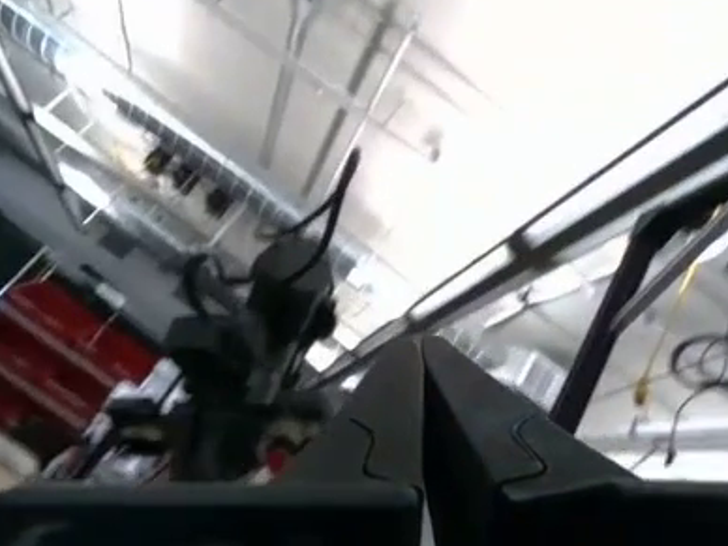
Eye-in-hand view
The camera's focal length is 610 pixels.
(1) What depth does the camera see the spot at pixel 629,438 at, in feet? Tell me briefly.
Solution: Around 13.4 ft.
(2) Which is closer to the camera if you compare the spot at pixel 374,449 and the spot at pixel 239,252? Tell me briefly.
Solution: The spot at pixel 374,449, I think.
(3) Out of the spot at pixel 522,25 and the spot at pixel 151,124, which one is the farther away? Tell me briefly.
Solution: The spot at pixel 151,124.
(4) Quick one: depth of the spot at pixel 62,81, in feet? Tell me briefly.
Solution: It's about 15.0 ft away.
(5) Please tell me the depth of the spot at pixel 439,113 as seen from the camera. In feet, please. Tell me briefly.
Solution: About 10.0 ft.
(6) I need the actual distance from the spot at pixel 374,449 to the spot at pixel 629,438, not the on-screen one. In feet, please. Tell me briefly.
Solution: Around 14.9 ft, point to point.
